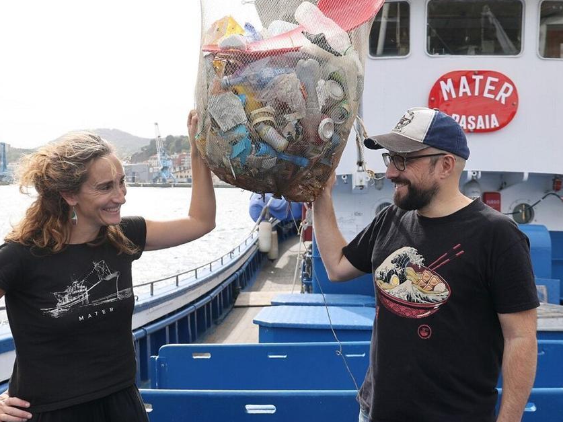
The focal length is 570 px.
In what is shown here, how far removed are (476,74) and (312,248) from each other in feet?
9.02

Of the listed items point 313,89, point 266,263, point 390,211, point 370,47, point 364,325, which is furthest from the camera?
point 266,263

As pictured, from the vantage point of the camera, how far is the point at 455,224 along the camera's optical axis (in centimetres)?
211

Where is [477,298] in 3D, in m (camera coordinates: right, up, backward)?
(0.71, -0.32, -2.06)

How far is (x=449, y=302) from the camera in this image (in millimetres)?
2068

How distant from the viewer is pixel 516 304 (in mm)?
1966

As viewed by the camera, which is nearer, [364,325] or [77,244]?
[77,244]

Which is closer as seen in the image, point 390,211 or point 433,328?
point 433,328

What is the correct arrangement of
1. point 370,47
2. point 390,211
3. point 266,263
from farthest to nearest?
point 266,263
point 370,47
point 390,211

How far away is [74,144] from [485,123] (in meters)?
5.15

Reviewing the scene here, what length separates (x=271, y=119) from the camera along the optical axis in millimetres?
2040

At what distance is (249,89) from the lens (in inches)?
80.6

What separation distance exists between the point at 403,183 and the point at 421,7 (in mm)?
4738

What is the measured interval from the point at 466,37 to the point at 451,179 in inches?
188

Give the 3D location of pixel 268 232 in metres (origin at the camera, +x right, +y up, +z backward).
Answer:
(-0.34, -0.58, -15.13)

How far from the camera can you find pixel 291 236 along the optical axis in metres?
24.7

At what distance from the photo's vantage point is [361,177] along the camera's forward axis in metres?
6.19

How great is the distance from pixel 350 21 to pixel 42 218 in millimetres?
1430

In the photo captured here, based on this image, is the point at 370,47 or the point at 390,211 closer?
the point at 390,211

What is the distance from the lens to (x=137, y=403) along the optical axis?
85.5 inches

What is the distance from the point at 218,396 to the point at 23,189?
1.53m

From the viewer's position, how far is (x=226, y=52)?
2.08 m

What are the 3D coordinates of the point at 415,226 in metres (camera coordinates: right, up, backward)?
(0.53, -0.06, -2.22)
